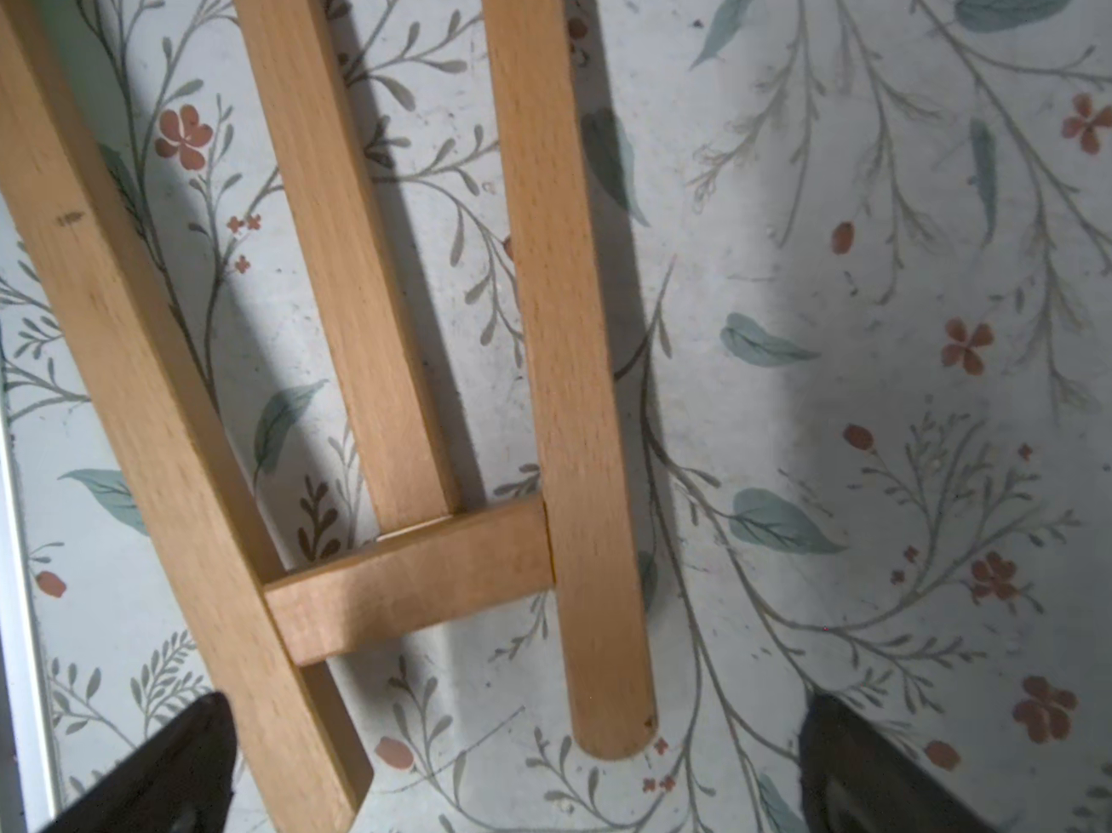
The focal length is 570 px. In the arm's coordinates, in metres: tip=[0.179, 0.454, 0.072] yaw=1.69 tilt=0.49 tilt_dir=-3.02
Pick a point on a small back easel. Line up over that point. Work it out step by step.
Small back easel: at (449, 563)
Spot straight below the gripper: (526, 609)
Error right in the image: about -0.017 m
Error up in the image: about 0.019 m
Image right, in the arm's axes = (cos(yaw), sin(yaw)) = (cos(1.69), sin(1.69)) = (-0.119, 0.993)
Image up, in the arm's axes = (-sin(yaw), cos(yaw)) = (-0.993, -0.119)
Move = error right * image right + error up * image up = -0.017 * (-0.119, 0.993) + 0.019 * (-0.993, -0.119) = (-0.017, -0.019) m
Target = tip + move = (0.179, 0.454) + (-0.017, -0.019) = (0.162, 0.435) m
Length of the move = sqrt((-0.017)^2 + (-0.019)^2) = 0.025 m
Already lined up (within 0.02 m)? 0.025 >= 0.02, so no
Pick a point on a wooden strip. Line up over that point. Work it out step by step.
Wooden strip: at (302, 747)
Spot straight below the gripper: (526, 609)
Error right in the image: about -0.049 m
Error up in the image: about -0.019 m
Image right, in the arm's axes = (cos(yaw), sin(yaw)) = (cos(1.69), sin(1.69)) = (-0.119, 0.993)
Image up, in the arm's axes = (-sin(yaw), cos(yaw)) = (-0.993, -0.119)
Move = error right * image right + error up * image up = -0.049 * (-0.119, 0.993) + (-0.019) * (-0.993, -0.119) = (0.025, -0.046) m
Target = tip + move = (0.179, 0.454) + (0.025, -0.046) = (0.204, 0.408) m
Length of the move = sqrt(0.025^2 + (-0.046)^2) = 0.052 m
Already lined up (within 0.02 m)? 0.052 >= 0.02, so no
